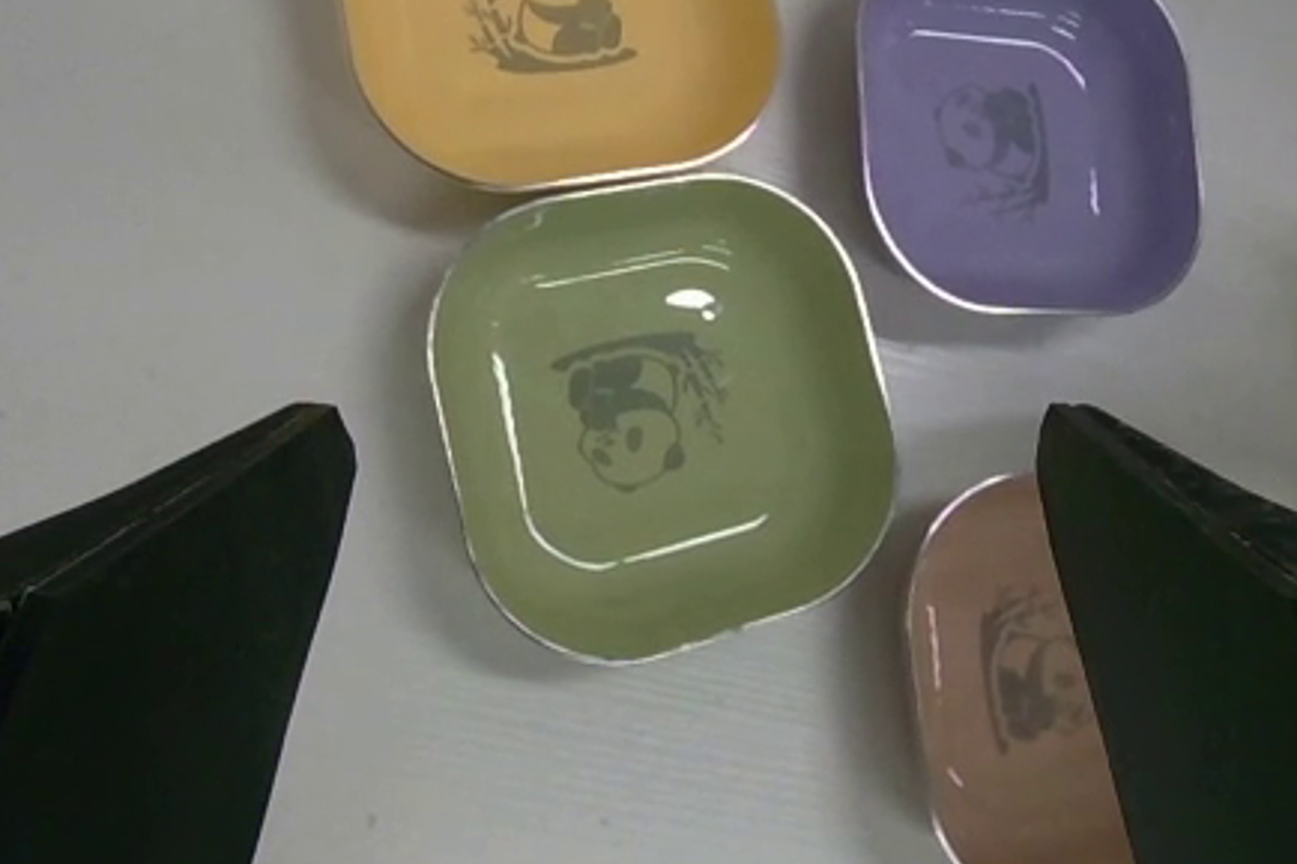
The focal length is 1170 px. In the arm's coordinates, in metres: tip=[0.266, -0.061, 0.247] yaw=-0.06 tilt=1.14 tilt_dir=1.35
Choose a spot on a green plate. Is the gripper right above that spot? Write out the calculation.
Green plate: at (658, 417)
Where the gripper would land: (473, 515)
Offset right in the picture ≈ 0.060 m
Offset up in the picture ≈ 0.033 m
Picture right, in the arm's axes = (cos(yaw), sin(yaw)) = (cos(-0.06), sin(-0.06)) = (0.998, -0.060)
Picture up, in the arm's axes = (-sin(yaw), cos(yaw)) = (0.060, 0.998)
Move = offset right · picture right + offset up · picture up = 0.060 · (0.998, -0.060) + 0.033 · (0.060, 0.998) = (0.062, 0.029) m
Goal = tip + move = (0.266, -0.061) + (0.062, 0.029) = (0.328, -0.032) m
Distance to move = √(0.062² + 0.029²) = 0.068 m
Lined up (within 0.02 m)? 0.068 ≥ 0.02, so no
